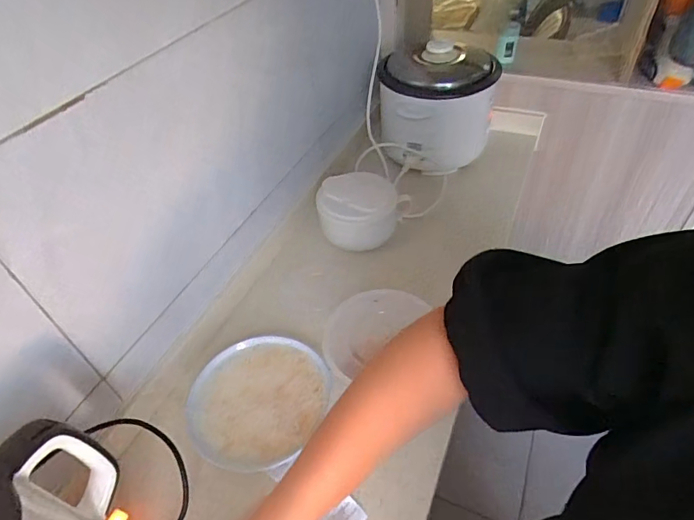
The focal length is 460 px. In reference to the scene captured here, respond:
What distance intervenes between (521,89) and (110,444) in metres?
1.04

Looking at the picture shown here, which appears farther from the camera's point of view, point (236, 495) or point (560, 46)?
point (560, 46)

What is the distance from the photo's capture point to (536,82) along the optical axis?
1.02 meters

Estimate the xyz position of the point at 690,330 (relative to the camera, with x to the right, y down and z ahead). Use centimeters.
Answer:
(18.7, 3.8, 24.8)

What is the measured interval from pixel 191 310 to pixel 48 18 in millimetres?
405

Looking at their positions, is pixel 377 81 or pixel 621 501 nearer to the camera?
pixel 621 501

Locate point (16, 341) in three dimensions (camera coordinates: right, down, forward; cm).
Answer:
(-33.1, 8.1, 46.1)

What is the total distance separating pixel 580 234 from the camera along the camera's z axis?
46.53 inches

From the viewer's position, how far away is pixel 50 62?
43.8 centimetres

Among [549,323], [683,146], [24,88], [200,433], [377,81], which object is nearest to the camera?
[549,323]

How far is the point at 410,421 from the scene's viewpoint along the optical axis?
0.34 metres

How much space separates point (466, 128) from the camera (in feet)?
3.04

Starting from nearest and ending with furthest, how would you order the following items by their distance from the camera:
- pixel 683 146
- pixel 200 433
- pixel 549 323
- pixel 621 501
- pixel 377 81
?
pixel 621 501 < pixel 549 323 < pixel 200 433 < pixel 377 81 < pixel 683 146

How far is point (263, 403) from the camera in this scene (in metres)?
0.64

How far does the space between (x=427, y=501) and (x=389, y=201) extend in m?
0.48

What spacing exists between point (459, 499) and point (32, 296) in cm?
121.2

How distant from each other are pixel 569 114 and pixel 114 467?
1.11 m

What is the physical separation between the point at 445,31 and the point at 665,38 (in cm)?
52.5

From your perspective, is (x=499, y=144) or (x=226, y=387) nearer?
(x=226, y=387)

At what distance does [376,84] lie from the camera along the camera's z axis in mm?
889

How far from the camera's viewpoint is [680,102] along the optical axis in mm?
956

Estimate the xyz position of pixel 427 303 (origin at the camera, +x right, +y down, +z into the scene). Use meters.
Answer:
(0.121, 0.066, 0.684)

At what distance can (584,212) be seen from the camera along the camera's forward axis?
1.16 m
